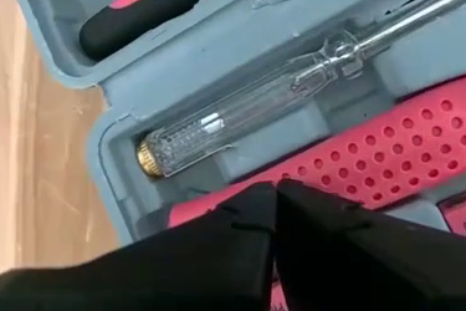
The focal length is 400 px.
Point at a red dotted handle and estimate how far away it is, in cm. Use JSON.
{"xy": [436, 146], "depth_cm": 8.4}
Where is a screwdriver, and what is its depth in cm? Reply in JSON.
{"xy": [190, 139], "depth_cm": 9.9}
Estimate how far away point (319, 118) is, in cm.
9.3
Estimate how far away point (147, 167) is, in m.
0.104
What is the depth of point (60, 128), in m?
0.112
